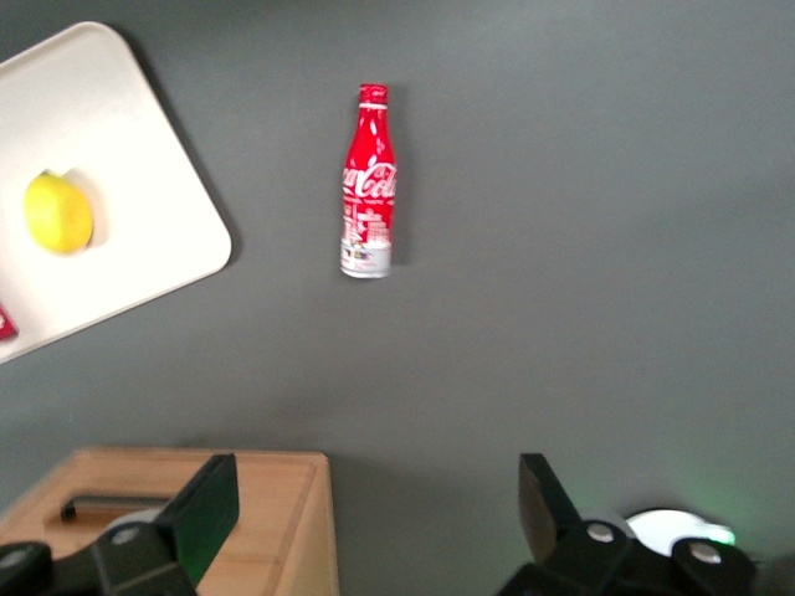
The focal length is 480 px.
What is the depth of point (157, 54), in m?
0.462
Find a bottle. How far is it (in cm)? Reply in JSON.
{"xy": [370, 168], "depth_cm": 45.7}
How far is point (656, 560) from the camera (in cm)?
9.5
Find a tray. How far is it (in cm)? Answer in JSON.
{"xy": [83, 118], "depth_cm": 48.1}
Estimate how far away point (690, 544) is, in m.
0.092
